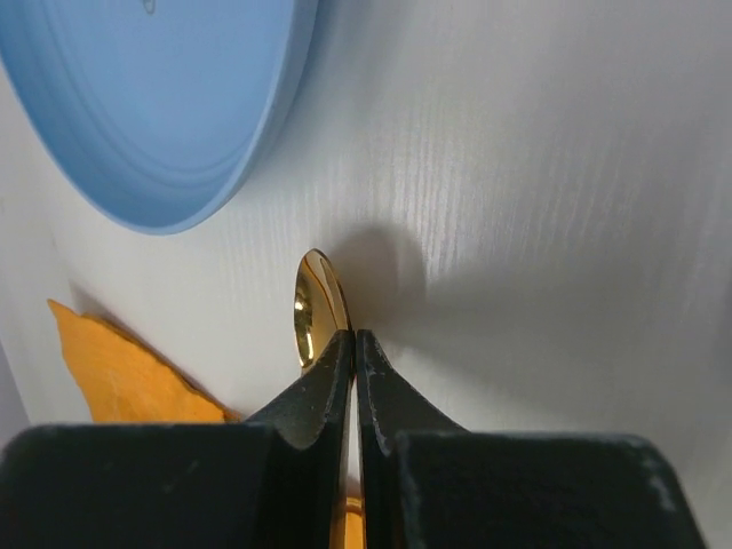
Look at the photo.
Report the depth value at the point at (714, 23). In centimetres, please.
8.1 centimetres.

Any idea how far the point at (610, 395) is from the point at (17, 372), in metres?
0.636 metres.

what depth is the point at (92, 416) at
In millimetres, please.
378 millimetres.

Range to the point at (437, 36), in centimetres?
11.1 centimetres.

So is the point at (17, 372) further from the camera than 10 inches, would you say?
Yes.

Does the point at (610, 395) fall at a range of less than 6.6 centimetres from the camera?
No.

